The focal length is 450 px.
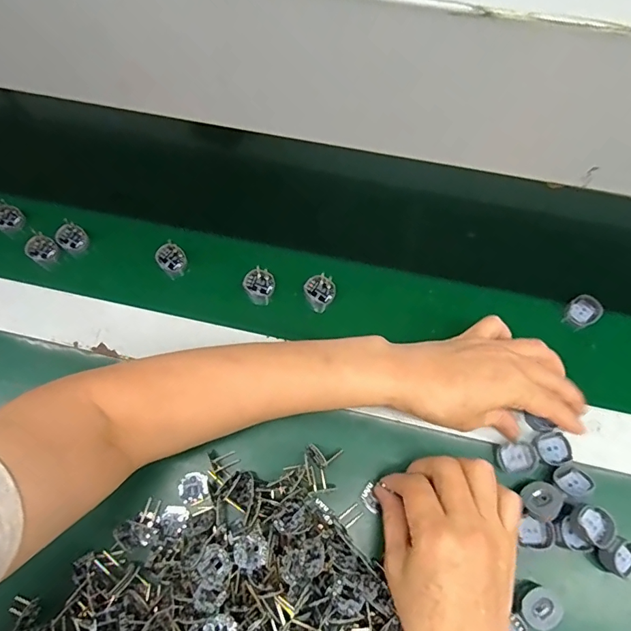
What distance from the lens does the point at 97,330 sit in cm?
40.0

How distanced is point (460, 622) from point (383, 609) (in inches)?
2.17

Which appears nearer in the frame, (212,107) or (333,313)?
(212,107)

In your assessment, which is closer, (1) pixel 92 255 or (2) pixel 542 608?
(2) pixel 542 608

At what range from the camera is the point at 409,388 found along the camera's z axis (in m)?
0.316

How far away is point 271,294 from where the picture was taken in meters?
0.425

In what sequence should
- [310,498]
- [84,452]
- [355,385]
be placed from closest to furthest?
[84,452], [355,385], [310,498]

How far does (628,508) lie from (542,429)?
0.086 meters

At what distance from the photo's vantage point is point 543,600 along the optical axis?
1.085ft

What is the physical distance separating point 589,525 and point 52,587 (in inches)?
16.19

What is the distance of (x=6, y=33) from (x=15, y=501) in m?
0.215

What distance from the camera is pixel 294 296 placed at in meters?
0.436

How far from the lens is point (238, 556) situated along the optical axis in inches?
12.54

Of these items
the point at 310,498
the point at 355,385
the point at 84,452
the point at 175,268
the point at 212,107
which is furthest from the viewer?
the point at 175,268

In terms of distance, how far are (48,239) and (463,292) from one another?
0.413 meters

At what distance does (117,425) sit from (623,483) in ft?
1.262

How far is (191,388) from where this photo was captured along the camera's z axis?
0.962 ft

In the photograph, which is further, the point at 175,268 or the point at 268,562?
the point at 175,268

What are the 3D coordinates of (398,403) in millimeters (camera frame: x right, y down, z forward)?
(58, 63, 321)

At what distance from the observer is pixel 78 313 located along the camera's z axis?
1.322 ft

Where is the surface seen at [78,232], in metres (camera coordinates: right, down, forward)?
(-0.236, -0.082, 0.431)

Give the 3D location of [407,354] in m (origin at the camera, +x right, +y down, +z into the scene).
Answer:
(0.067, 0.028, 0.333)

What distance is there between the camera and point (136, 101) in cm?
17.6
